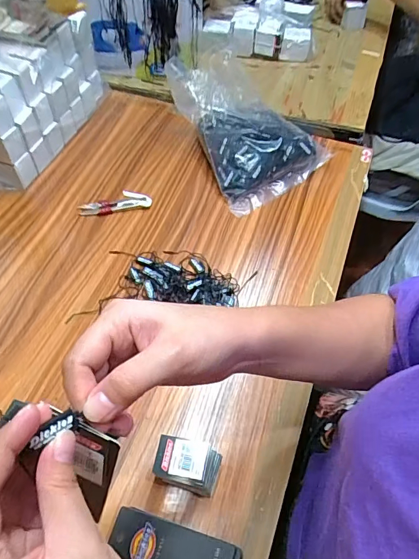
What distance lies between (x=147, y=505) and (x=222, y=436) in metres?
0.102

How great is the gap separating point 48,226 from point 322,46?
0.703m

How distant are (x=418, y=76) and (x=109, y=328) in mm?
1259

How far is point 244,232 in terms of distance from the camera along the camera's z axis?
598 mm

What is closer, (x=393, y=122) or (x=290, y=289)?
(x=290, y=289)

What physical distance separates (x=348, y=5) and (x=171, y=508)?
1009mm

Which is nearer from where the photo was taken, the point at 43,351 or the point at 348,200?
the point at 43,351

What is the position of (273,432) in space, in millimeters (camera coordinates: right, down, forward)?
(68, 164, 426)

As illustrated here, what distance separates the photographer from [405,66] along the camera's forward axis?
1.192 metres

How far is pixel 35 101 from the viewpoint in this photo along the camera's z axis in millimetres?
627

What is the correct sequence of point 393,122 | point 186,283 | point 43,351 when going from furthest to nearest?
point 393,122 → point 186,283 → point 43,351

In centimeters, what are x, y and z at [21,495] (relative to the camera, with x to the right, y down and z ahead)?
(-9.0, 10.3, 18.5)

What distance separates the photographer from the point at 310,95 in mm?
785

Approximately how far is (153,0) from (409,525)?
789 millimetres

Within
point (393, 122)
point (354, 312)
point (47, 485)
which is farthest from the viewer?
point (393, 122)

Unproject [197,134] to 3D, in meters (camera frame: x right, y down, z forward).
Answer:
(-0.021, -0.237, 0.706)

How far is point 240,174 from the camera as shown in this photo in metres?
0.621

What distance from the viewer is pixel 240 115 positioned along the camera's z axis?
2.086ft

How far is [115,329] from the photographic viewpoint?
0.219 m

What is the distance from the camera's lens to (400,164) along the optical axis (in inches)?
45.56

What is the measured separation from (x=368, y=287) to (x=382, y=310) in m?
0.860

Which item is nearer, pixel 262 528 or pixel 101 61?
pixel 262 528

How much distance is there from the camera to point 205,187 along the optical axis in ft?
2.135
